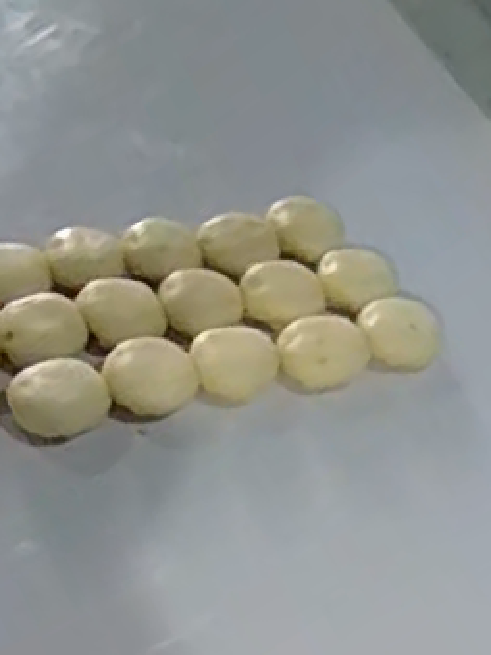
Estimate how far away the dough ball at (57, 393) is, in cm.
75.7
